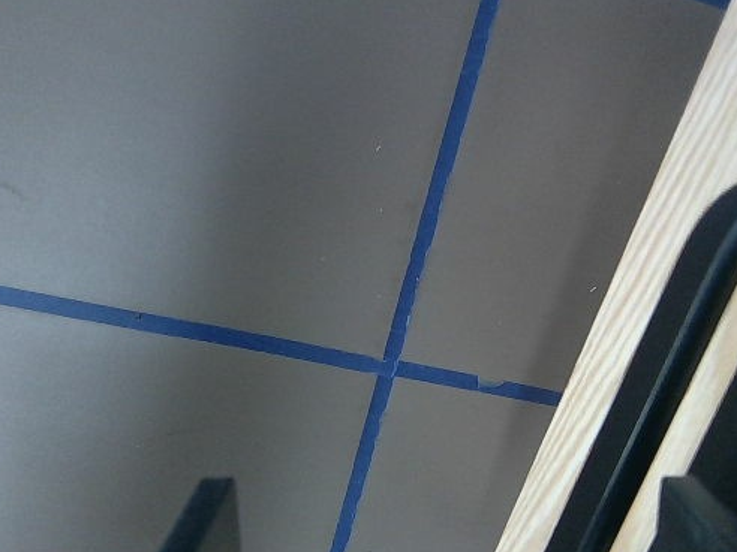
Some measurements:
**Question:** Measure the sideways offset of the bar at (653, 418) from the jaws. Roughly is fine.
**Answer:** Probably 4 cm right.

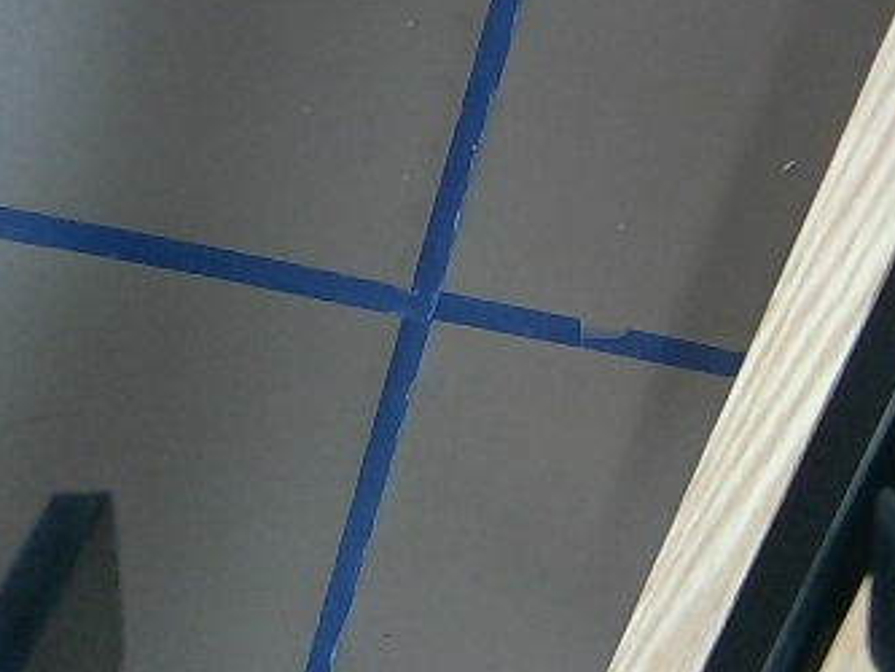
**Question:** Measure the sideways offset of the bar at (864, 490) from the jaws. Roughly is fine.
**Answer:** Probably 4 cm right.

